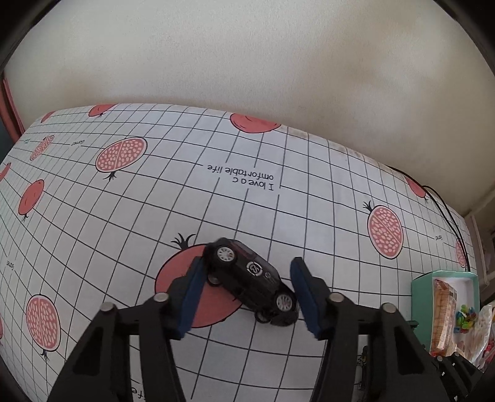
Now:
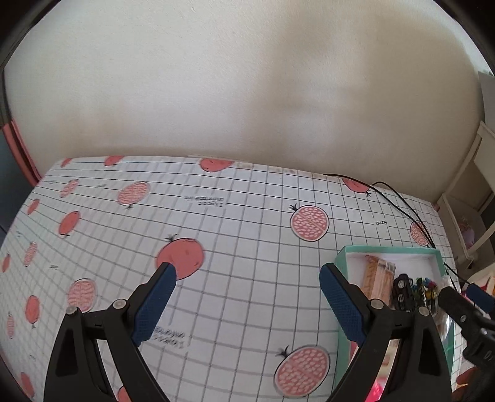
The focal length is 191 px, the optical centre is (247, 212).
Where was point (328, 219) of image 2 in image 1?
[401, 227]
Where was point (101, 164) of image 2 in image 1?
[85, 114]
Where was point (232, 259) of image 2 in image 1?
hidden
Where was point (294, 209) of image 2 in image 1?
[369, 209]
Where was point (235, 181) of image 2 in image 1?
[287, 152]
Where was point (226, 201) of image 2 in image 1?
[278, 182]
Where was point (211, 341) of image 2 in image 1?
out of view
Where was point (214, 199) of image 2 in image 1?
[258, 175]
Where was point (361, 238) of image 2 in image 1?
[427, 256]
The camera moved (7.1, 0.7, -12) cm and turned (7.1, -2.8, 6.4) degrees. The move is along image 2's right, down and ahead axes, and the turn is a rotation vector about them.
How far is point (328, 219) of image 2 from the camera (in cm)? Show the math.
Match in image 1: (401, 227)
Lens distortion: too large to triangulate
Estimated depth ≈ 28.5 cm
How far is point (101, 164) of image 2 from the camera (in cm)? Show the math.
Match in image 1: (85, 114)
Lens distortion: too large to triangulate
Estimated depth ≈ 37.8 cm
